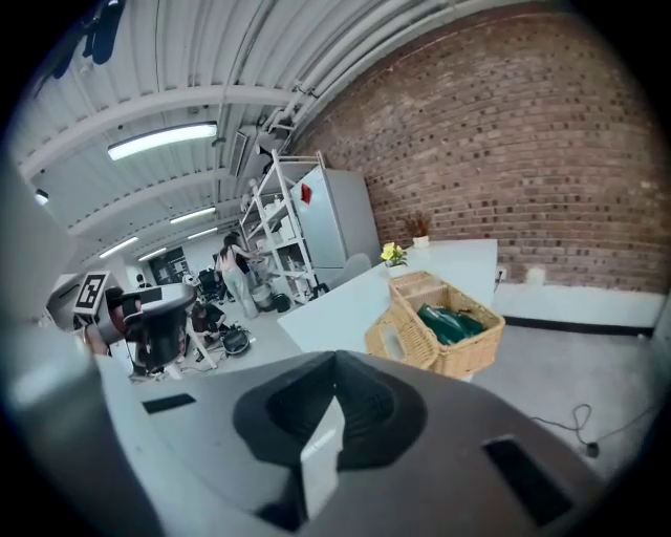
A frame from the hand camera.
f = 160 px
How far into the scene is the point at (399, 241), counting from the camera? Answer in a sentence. It's 1.52 m away.
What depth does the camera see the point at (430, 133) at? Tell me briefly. Around 0.91 m.
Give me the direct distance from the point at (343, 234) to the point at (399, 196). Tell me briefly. Around 0.66 m.
